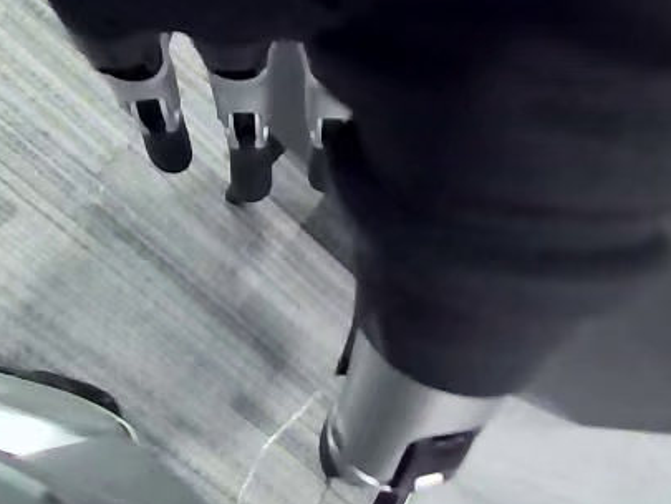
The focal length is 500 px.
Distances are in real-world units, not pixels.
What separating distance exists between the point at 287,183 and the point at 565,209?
638 millimetres

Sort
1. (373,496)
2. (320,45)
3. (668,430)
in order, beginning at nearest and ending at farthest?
(320,45)
(668,430)
(373,496)

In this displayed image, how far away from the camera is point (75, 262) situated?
22.00 inches

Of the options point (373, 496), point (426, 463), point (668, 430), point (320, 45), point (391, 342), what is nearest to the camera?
point (320, 45)

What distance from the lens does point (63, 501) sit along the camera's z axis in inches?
4.56

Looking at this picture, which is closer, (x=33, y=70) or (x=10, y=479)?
(x=10, y=479)

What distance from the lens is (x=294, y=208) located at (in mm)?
686

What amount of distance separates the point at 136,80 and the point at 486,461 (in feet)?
2.03

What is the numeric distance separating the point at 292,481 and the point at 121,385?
240 millimetres

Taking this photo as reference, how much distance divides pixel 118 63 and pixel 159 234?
49.9 cm

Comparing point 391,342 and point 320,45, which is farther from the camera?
point 391,342

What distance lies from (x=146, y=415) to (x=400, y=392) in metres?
0.53

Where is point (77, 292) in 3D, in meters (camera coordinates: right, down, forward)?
(-0.292, 0.046, 0.554)

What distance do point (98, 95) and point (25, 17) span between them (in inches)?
4.72

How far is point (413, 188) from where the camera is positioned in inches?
2.73

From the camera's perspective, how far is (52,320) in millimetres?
539

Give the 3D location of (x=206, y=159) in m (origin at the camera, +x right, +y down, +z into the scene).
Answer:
(-0.170, -0.120, 0.646)

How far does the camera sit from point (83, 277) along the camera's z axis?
561mm

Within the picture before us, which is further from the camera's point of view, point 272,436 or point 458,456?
point 272,436

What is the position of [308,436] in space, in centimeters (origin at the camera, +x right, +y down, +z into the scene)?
(-3.5, 23.5, 63.9)

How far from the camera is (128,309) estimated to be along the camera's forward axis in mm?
574

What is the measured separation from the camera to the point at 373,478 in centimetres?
14.0

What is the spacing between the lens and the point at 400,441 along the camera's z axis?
4.85 inches
